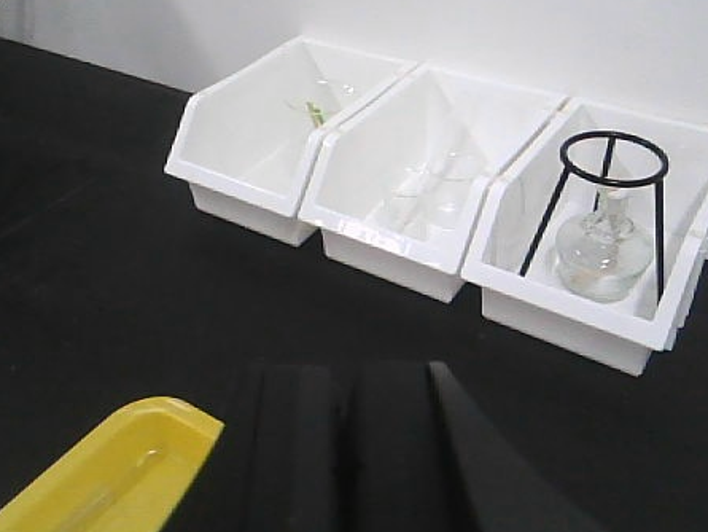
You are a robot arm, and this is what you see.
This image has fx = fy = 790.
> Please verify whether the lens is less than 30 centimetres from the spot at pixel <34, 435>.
no
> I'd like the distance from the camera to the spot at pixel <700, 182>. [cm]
Roughly 68.6 centimetres.
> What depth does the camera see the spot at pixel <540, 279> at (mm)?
Looks like 686 millimetres.
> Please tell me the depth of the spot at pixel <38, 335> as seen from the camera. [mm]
Estimated at 662 millimetres.
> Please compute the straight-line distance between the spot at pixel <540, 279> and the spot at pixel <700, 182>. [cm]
Around 16.2 centimetres.
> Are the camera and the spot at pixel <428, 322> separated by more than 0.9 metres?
no
